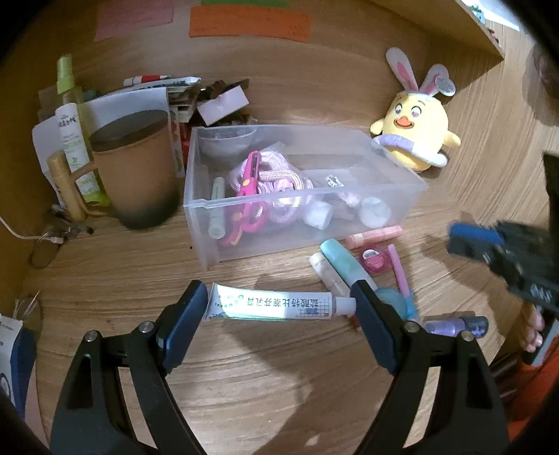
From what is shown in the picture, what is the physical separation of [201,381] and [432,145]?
481mm

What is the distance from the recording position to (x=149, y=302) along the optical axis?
155 millimetres

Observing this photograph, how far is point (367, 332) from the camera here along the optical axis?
0.086m

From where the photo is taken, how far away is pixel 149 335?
0.063 meters

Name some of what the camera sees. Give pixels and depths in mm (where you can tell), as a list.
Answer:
- wooden desk [280, 385]: 123 mm
- ointment tube [276, 306]: 105 mm
- clear plastic bin [402, 196]

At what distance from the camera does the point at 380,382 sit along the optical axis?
12.4cm

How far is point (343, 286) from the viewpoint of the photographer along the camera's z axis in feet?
0.585

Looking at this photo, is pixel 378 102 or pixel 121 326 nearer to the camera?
pixel 121 326

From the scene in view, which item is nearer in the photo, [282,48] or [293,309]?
[293,309]

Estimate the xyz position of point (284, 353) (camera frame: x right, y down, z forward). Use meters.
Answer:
(0.004, 0.095, 0.142)

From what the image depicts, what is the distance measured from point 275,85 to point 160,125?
25.4 centimetres

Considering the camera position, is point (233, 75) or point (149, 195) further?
point (233, 75)

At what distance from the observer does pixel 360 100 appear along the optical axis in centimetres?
38.6

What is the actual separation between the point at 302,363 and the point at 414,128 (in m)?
0.418

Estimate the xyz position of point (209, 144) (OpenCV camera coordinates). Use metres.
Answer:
(-0.092, -0.108, 0.258)

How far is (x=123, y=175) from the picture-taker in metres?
0.157

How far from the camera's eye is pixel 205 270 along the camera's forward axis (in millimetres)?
187
